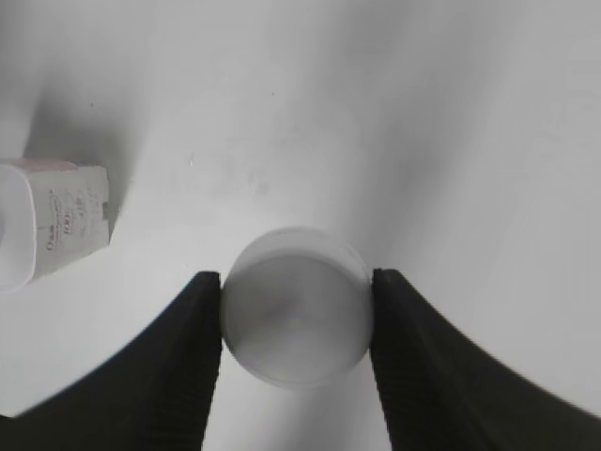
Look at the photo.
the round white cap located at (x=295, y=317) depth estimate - 113 mm
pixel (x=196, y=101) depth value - 280 mm
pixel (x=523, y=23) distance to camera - 276 mm
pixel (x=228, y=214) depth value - 291 mm
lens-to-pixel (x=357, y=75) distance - 279 mm
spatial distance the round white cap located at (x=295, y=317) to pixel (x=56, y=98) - 238 mm
